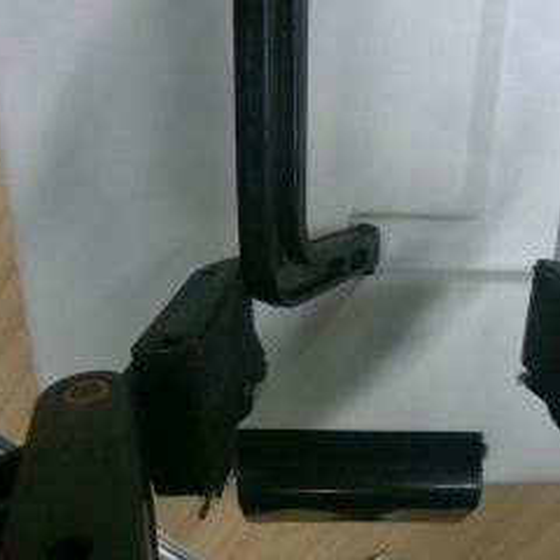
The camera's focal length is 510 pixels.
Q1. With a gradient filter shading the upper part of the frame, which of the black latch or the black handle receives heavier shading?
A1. the black handle

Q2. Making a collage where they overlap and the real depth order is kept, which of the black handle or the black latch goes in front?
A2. the black handle

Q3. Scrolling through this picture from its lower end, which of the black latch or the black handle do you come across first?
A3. the black latch

